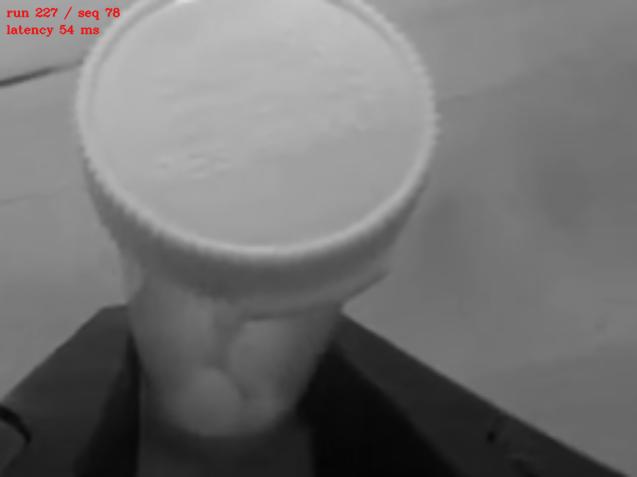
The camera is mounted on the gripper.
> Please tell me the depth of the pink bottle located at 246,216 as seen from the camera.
5.4 cm
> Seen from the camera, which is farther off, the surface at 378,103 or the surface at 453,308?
the surface at 453,308
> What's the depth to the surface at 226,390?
8.7 cm
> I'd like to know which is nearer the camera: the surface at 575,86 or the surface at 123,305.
the surface at 123,305
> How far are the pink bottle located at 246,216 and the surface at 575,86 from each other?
9.7 cm
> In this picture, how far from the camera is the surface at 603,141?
13.2 cm
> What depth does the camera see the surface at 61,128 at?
12.4 cm
